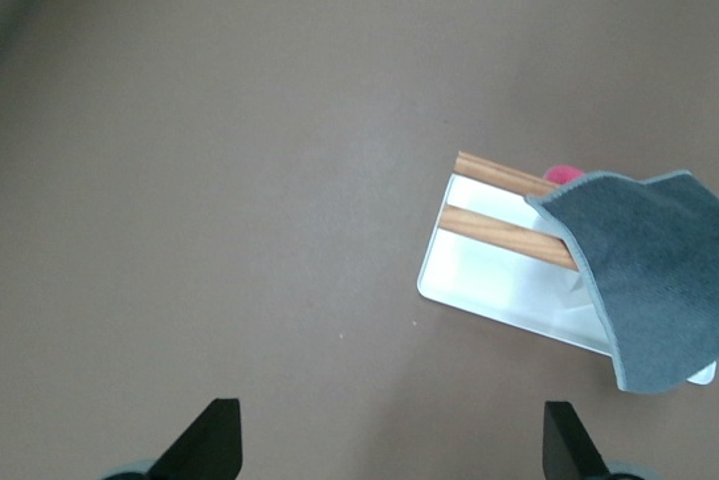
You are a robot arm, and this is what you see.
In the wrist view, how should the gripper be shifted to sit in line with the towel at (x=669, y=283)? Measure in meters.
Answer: Just 0.135 m to the right and 0.019 m up.
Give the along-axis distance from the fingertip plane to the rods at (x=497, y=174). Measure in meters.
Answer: Approx. 0.153 m.
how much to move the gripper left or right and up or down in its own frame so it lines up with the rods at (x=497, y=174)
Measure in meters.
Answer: To center the rods at (x=497, y=174) on the tool axis, the gripper moves 0.052 m to the right and 0.075 m up.
